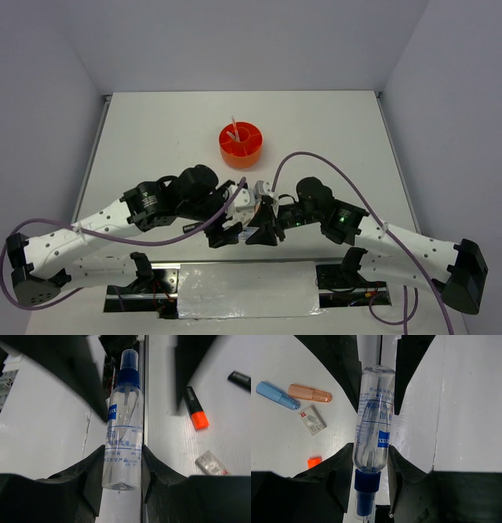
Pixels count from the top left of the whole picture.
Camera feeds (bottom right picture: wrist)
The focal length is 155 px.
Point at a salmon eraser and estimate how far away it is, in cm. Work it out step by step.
Pixel: (310, 393)
Edge pixels: (288, 389), (332, 398)
Apparent size = sqrt((332 - 288)**2 + (398 - 389)**2) = 45 px
Physical size ~ 8.8 cm
Distance = focal length * physical size / apparent size = 155 * 8.8 / 45 = 30.3 cm
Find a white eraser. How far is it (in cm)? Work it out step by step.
Pixel: (311, 421)
Edge pixels: (304, 408), (319, 431)
Apparent size = sqrt((319 - 304)**2 + (431 - 408)**2) = 27 px
Physical size ~ 5.4 cm
Distance = focal length * physical size / apparent size = 155 * 5.4 / 27 = 31.0 cm
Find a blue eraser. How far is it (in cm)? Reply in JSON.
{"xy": [278, 395], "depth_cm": 30.6}
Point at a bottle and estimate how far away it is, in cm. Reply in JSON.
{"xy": [371, 425], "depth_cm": 12.5}
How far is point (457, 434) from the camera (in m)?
0.38
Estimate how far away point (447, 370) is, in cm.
36.3
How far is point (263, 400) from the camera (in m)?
0.31
